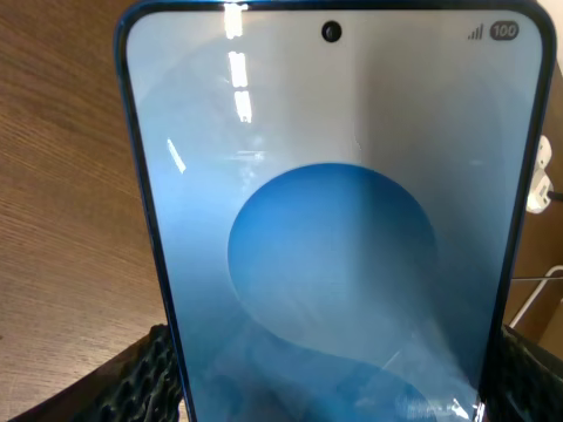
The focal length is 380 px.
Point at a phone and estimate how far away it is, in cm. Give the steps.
Position in the image: (334, 117)
Edges: (146, 210), (523, 210)
Span in pixels = 523 − 146 = 377 px
Real span ≈ 7.5 cm
Depth = focal length × real span / span in pixels = 380 × 7.5 / 377 = 7.6 cm
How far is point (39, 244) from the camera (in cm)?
24.2
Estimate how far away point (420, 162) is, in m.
0.073
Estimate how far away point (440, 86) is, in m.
0.068
